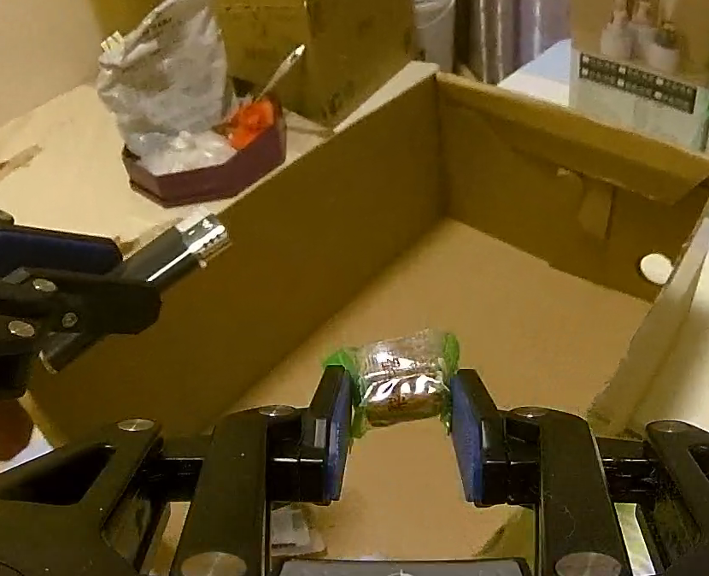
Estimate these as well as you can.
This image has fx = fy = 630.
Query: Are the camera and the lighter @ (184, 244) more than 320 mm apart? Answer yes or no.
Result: no
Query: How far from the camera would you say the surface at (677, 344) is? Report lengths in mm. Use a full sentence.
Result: Looking through the camera, the surface at (677, 344) is about 386 mm away.
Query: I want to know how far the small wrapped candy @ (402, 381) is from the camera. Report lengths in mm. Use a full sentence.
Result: From the lens, the small wrapped candy @ (402, 381) is about 132 mm away.
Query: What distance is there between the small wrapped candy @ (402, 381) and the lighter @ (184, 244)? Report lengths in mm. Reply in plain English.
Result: Straight-line distance, the small wrapped candy @ (402, 381) to the lighter @ (184, 244): 116 mm.
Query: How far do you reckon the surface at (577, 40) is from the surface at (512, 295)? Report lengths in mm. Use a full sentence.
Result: The vector from the surface at (577, 40) to the surface at (512, 295) has a length of 236 mm.
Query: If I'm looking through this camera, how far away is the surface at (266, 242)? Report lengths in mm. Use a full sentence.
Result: Judging by eye, the surface at (266, 242) is 369 mm from the camera.
